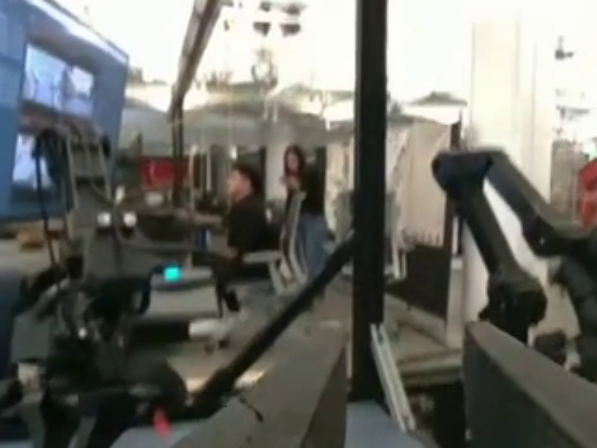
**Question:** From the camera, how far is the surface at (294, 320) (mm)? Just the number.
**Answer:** 825

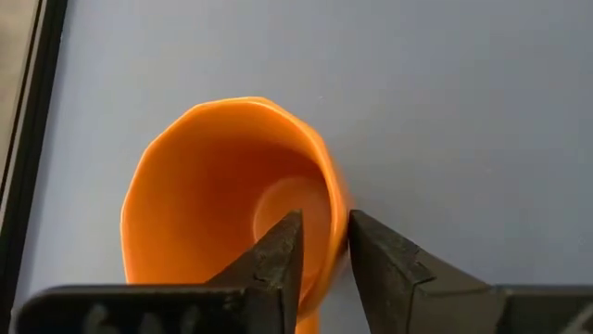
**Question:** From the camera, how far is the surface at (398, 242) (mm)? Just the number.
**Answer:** 78

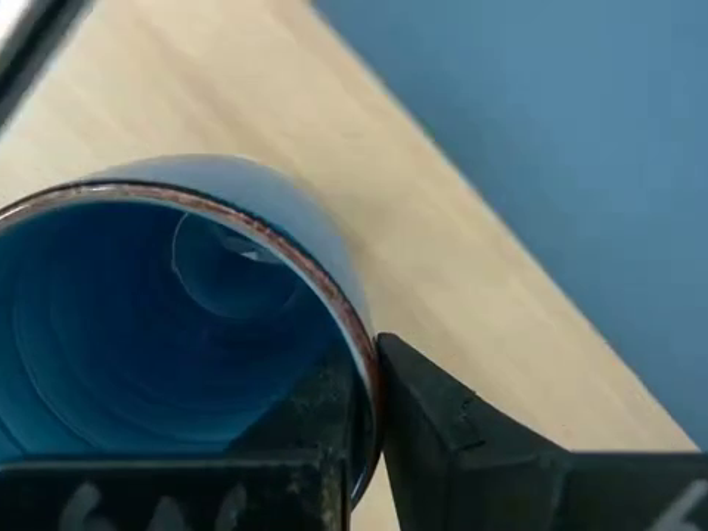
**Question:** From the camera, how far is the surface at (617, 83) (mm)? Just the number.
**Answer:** 199

